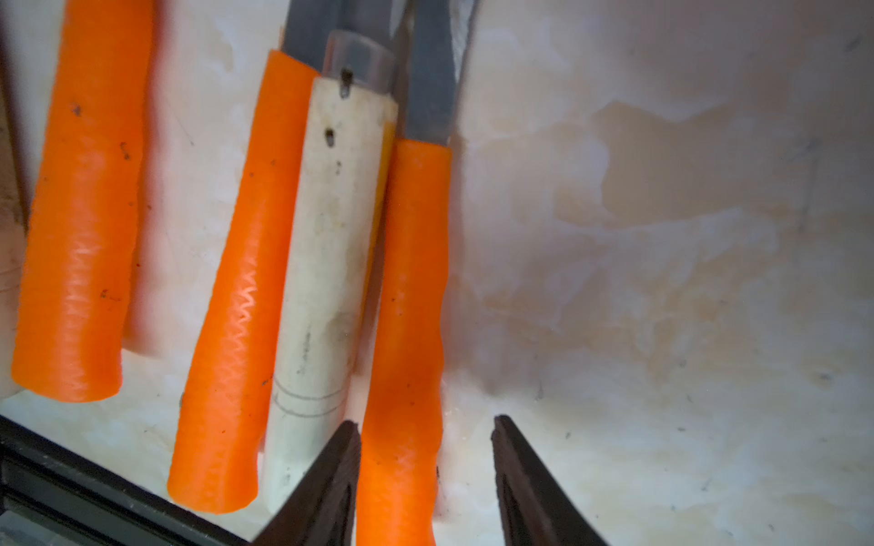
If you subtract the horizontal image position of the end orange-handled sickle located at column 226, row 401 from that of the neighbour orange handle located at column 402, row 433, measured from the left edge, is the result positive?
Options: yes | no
yes
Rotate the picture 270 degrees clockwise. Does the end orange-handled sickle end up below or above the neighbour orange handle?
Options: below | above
below
